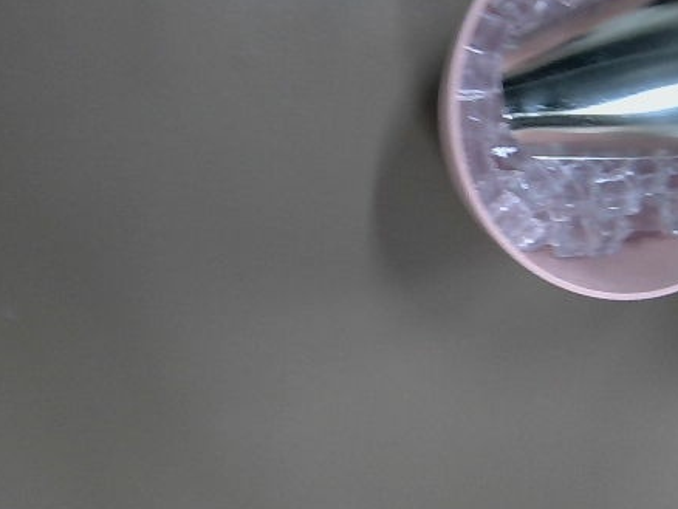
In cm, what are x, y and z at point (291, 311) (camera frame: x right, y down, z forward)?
(-2.8, 3.4, 42.7)

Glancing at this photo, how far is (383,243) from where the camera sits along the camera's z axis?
433mm

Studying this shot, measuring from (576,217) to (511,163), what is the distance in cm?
5.3

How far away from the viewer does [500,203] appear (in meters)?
0.381

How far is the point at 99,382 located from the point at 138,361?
0.078 feet

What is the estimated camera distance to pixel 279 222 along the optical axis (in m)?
0.420

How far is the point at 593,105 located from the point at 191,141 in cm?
21.8

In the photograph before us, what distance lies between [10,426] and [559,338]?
332mm

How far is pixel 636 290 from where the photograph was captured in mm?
371

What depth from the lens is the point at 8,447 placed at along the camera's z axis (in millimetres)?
405

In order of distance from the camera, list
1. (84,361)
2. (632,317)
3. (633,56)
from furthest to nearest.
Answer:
(632,317) → (84,361) → (633,56)

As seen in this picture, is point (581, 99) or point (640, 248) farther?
point (640, 248)

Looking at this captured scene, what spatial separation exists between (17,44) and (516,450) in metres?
0.382

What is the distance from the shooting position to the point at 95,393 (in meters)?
0.411

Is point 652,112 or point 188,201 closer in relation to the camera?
point 652,112

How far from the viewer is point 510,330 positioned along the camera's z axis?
17.94 inches

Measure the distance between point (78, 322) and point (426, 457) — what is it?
0.224 meters

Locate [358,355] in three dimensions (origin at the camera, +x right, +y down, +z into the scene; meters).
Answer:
(0.012, 0.061, 0.438)

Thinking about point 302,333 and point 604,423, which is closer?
point 302,333

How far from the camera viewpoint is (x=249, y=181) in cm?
41.5

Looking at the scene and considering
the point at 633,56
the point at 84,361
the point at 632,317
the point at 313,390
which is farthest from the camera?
the point at 632,317

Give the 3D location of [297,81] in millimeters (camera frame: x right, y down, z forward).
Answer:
(-24, -101, 413)

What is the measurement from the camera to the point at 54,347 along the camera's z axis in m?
0.404
